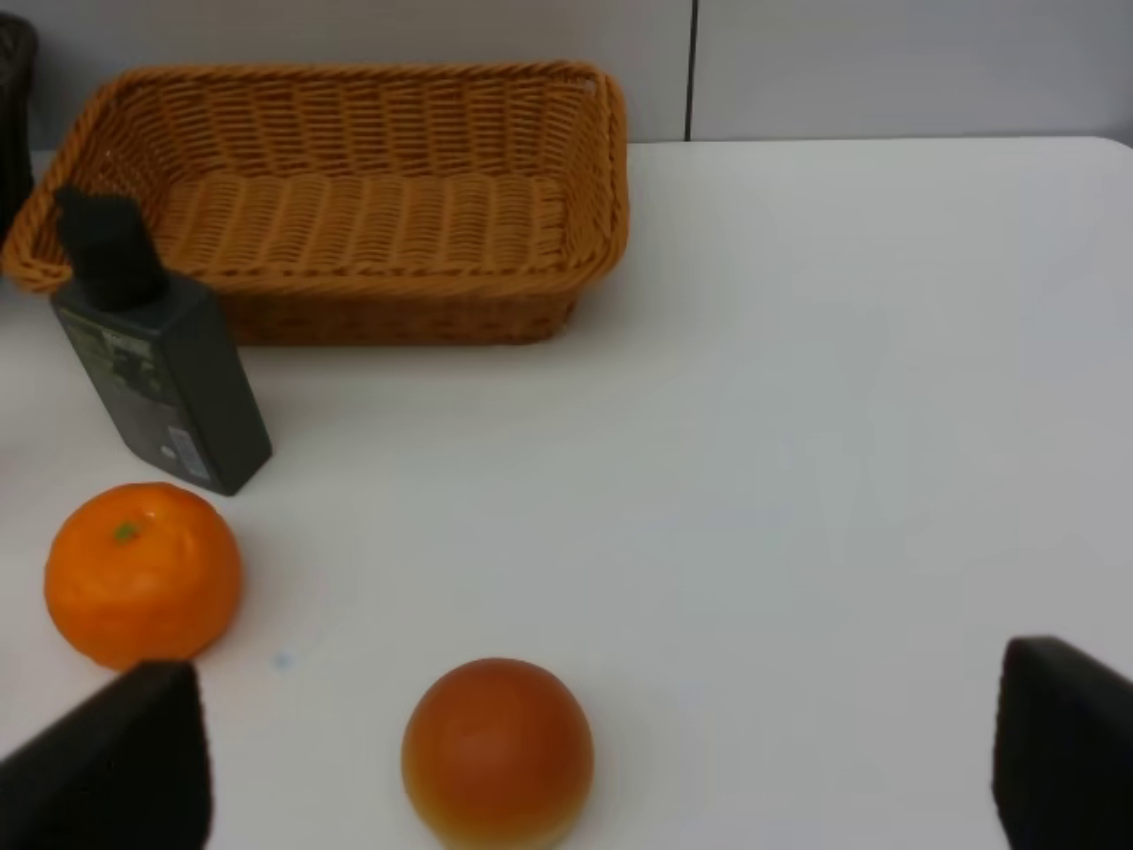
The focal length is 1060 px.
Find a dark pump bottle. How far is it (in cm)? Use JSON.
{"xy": [153, 353], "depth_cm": 42.2}
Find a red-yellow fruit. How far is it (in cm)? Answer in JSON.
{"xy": [496, 753], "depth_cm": 34.7}
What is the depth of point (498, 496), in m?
0.48
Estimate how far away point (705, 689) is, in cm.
41.4
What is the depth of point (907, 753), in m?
0.39
